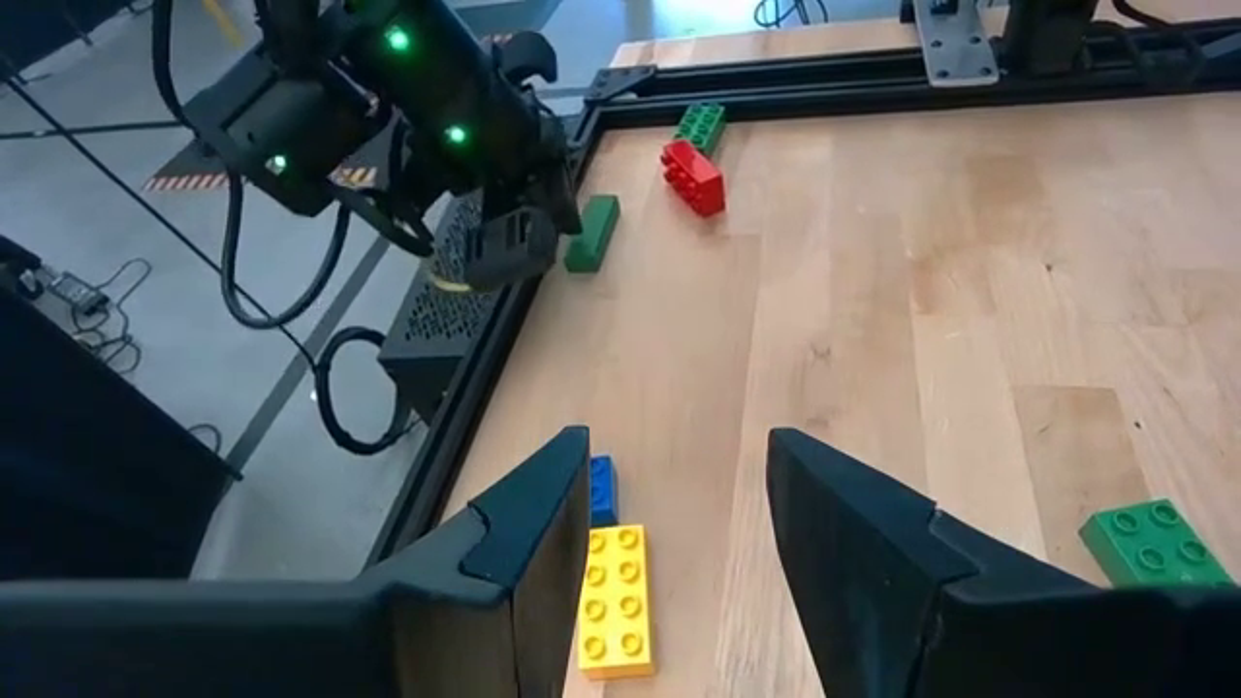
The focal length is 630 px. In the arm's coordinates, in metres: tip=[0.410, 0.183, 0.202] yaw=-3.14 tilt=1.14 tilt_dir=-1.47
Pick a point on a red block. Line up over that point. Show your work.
Red block: pixel (695, 181)
Going straight down, the gripper lands: below the picture
Error right in the picture ~ 0.009 m
Error up in the picture ~ 0.354 m
Picture right, in the arm's axes = (cos(yaw), sin(yaw)) = (cos(-3.14), sin(-3.14)) = (-1.000, -0.002)
Picture up, in the arm's axes = (-sin(yaw), cos(yaw)) = (0.002, -1.000)
Move = error right * picture right + error up * picture up = 0.009 * (-1.000, -0.002) + 0.354 * (0.002, -1.000) = (-0.008, -0.354) m
Target = tip + move = (0.410, 0.183) + (-0.008, -0.354) = (0.402, -0.171) m
Length of the move = sqrt((-0.008)**2 + (-0.354)**2) = 0.354 m
Already lined up (within 0.02 m)? 0.354 >= 0.02, so no
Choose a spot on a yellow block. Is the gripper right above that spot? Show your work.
Yellow block: pixel (613, 611)
Going straight down, the gripper lands: below the picture
Error right in the picture ~ -0.054 m
Error up in the picture ~ 0.052 m
Picture right, in the arm's axes = (cos(yaw), sin(yaw)) = (cos(-3.14), sin(-3.14)) = (-1.000, -0.002)
Picture up, in the arm's axes = (-sin(yaw), cos(yaw)) = (0.002, -1.000)
Move = error right * picture right + error up * picture up = -0.054 * (-1.000, -0.002) + 0.052 * (0.002, -1.000) = (0.054, -0.052) m
Target = tip + move = (0.410, 0.183) + (0.054, -0.052) = (0.464, 0.131) m
Length of the move = sqrt(0.054**2 + (-0.052)**2) = 0.075 m
Lined up (within 0.02 m)? 0.075 >= 0.02, so no
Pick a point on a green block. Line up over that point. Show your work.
Green block: pixel (588, 249)
Going straight down, the gripper lands: below the picture
Error right in the picture ~ -0.074 m
Error up in the picture ~ 0.314 m
Picture right, in the arm's axes = (cos(yaw), sin(yaw)) = (cos(-3.14), sin(-3.14)) = (-1.000, -0.002)
Picture up, in the arm's axes = (-sin(yaw), cos(yaw)) = (0.002, -1.000)
Move = error right * picture right + error up * picture up = -0.074 * (-1.000, -0.002) + 0.314 * (0.002, -1.000) = (0.075, -0.314) m
Target = tip + move = (0.410, 0.183) + (0.075, -0.314) = (0.485, -0.131) m
Length of the move = sqrt(0.075**2 + (-0.314)**2) = 0.323 m
Already lined up (within 0.02 m)? 0.323 >= 0.02, so no
